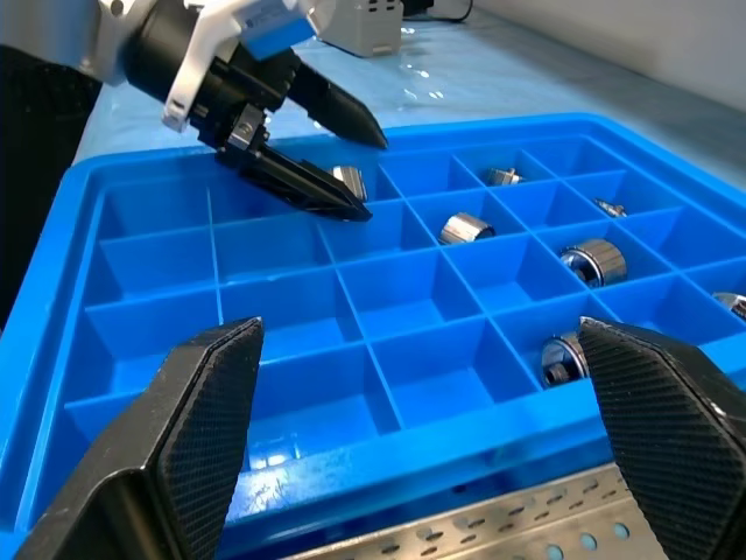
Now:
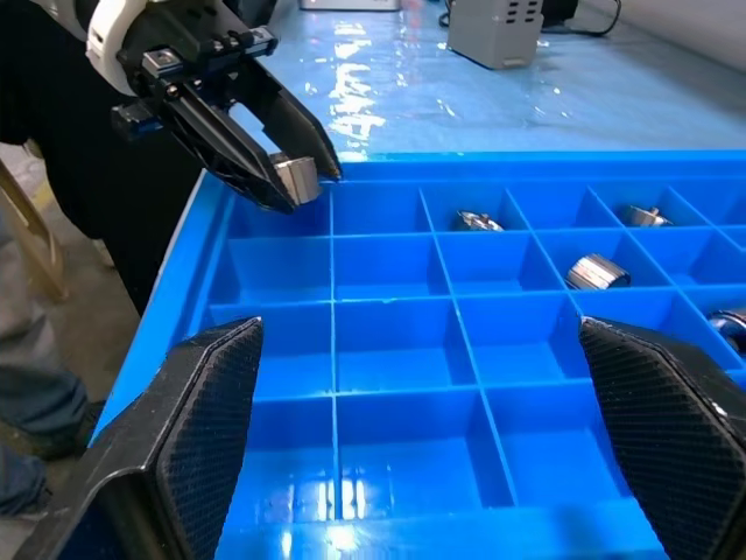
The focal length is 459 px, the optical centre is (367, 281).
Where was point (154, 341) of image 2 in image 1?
[22, 347]
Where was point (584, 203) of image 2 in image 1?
[451, 170]
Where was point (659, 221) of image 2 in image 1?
[515, 179]
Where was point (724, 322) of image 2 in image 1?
[573, 257]
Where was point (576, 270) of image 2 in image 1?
[447, 228]
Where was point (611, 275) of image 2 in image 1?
[476, 229]
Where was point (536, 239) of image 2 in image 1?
[409, 205]
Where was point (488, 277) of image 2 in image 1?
[371, 246]
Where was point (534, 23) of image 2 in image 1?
[395, 11]
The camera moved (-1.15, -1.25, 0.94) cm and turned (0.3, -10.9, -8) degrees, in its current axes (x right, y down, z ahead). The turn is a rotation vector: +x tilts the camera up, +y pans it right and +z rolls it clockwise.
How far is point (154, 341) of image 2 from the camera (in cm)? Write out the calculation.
Match in image 1: (22, 347)
Lens distortion: small
Corrected for the turn = (22, 347) rotated by (-0.3, 10.9, 8) degrees = (137, 304)
Shift in y = 304 - 341 = -37 px
Pixels from centre = 304 - 281 = 23 px
Depth = (focal length * move down - pixels from centre * move ahead) / shift = (459 * (-1.25) - 23 * 0.94) / (-37) = (-573.75 - 21.62) / (-37) = -595.37 / (-37) = 16.1 cm
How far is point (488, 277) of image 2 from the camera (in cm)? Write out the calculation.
Match in image 1: (371, 246)
Lens distortion: small
Corrected for the turn = (371, 246) rotated by (-0.3, 10.9, 8) degrees = (464, 255)
Shift in x = 464 - 488 = -24 px
Pixels from centre = 464 - 367 = 97 px
Depth = (focal length * move right - pixels from centre * move ahead) / shift = (459 * (-1.15) - 97 * 0.94) / (-24) = (-527.85 - 91.18) / (-24) = -619.03 / (-24) = 25.8 cm
